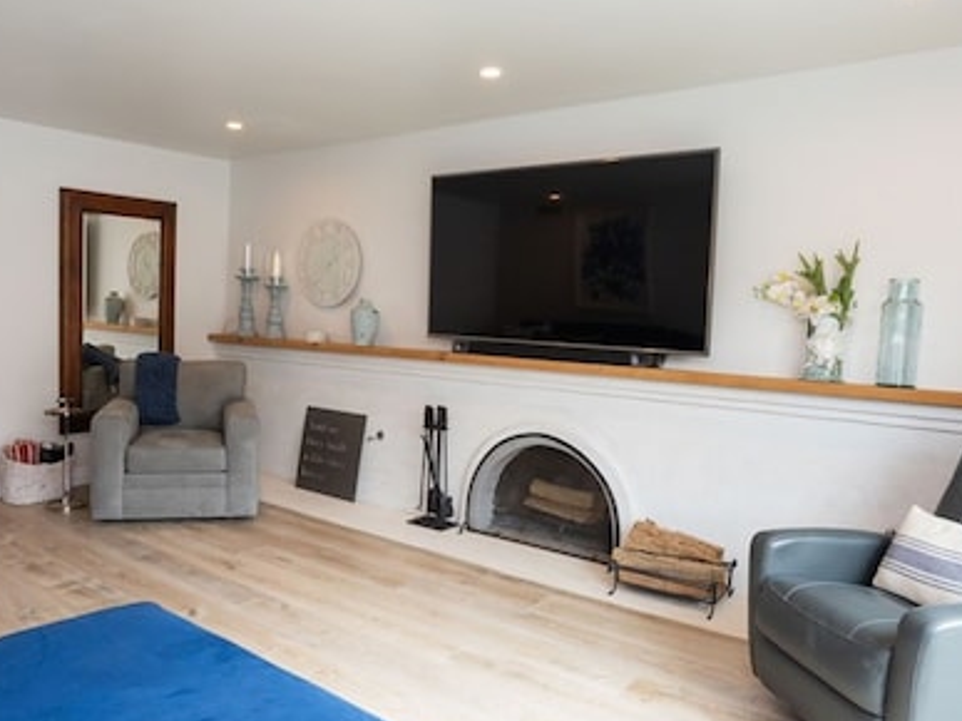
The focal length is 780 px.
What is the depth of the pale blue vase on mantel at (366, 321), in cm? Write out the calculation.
Opposite edges: (364, 298), (364, 346)
True span ~ 30.6 cm
Span in pixels = 346 - 298 = 48 px
Depth = focal length * true span / span in pixels = 780 * 30.6 / 48 = 497.2 cm
